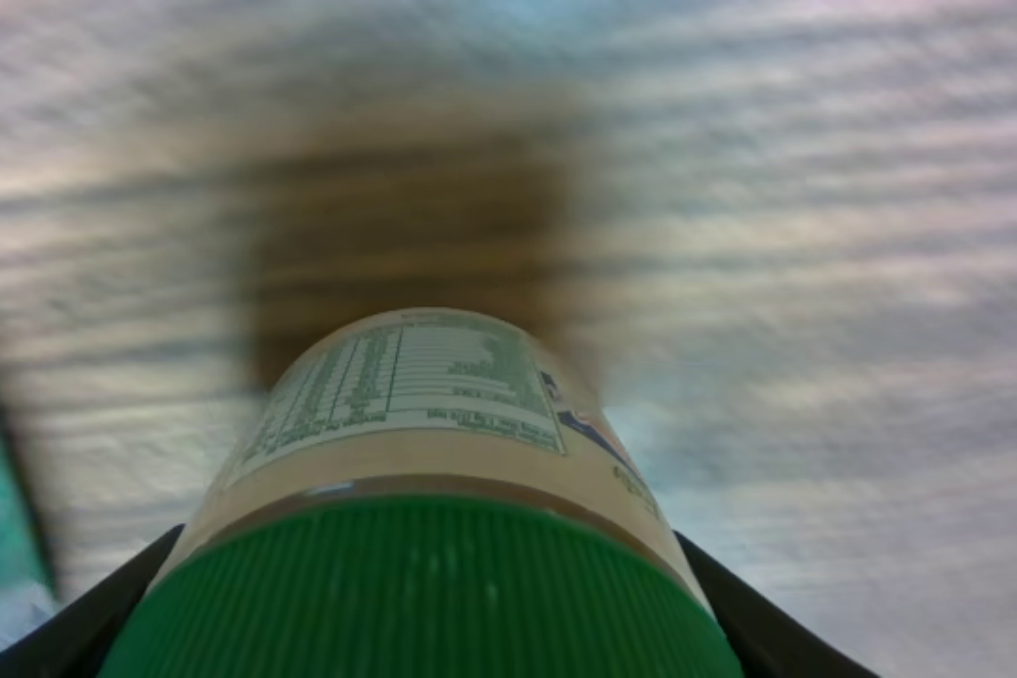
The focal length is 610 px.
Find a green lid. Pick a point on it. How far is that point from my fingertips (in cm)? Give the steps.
Where the fingertips would meet: at (437, 560), depth ~ 9.5 cm
Green lid: at (392, 584), depth ~ 5.0 cm
Forward = object depth - fingertip depth = 5.0 - 9.5 = -4.5 cm
Right of the fingertips ~ -0.4 cm
Down from the fingertips ~ -1.4 cm
Distance = sqrt(forward**2 + right**2 + down**2) = sqrt((-4.5)**2 + (-0.4)**2 + (-1.4)**2) = 4.7 cm
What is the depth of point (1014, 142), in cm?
10.0
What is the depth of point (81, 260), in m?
0.112
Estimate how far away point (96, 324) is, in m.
0.116
